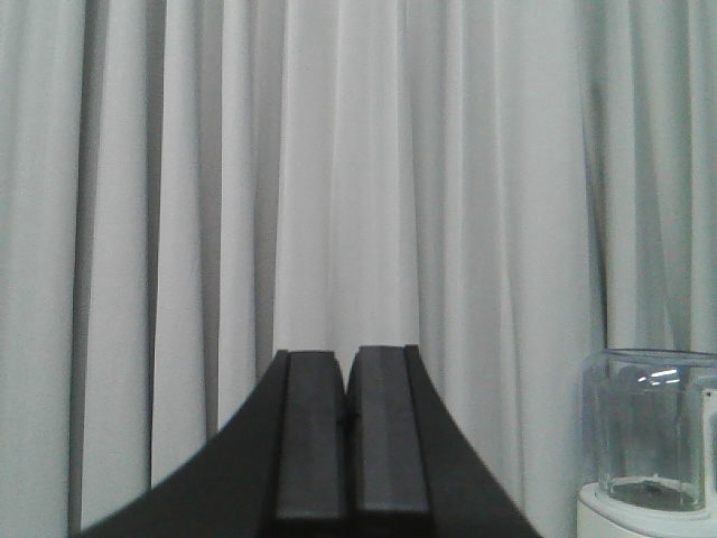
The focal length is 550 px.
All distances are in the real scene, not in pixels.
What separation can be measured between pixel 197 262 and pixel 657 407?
2.057 ft

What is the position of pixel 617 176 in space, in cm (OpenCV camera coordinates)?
(43.0, -11.0, 87.1)

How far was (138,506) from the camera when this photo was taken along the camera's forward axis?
64 millimetres

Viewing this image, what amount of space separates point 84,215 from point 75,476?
0.35 m

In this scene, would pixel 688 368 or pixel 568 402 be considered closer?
pixel 688 368

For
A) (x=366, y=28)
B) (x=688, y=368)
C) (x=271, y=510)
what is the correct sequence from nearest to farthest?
(x=271, y=510) < (x=688, y=368) < (x=366, y=28)

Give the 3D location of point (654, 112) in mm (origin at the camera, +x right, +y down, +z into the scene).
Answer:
(500, -216, 893)

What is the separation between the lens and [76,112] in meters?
0.78

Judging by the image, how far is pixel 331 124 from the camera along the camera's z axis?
829 millimetres

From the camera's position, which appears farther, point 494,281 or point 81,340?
point 494,281

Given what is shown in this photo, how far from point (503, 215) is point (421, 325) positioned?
21.4 centimetres

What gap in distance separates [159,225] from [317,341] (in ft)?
0.92

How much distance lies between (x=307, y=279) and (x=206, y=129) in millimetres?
273

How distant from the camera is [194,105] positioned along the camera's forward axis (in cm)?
80.6

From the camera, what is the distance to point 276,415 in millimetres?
85

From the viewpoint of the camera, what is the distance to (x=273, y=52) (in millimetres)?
849

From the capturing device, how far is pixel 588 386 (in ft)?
2.49

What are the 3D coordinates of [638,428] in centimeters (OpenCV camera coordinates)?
(37.1, 22.9, 70.1)

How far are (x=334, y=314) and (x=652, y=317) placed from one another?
1.640 feet

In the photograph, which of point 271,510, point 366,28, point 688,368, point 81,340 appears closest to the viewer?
point 271,510

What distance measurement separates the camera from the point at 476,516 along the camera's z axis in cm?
6.6

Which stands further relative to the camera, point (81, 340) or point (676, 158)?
point (676, 158)

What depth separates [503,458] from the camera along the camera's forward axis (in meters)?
0.81
